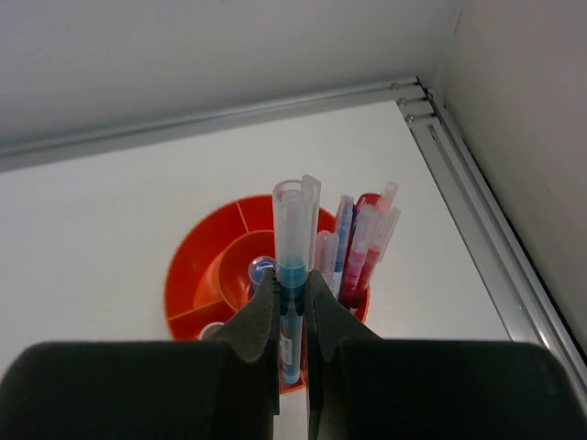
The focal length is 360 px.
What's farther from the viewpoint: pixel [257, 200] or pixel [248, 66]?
pixel [248, 66]
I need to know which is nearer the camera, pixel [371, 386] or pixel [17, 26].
pixel [371, 386]
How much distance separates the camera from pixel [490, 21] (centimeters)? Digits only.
40.6
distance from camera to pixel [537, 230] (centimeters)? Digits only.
40.4
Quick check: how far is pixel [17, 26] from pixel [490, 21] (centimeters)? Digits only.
49.8
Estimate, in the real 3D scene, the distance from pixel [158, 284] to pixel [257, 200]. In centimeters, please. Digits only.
14.6
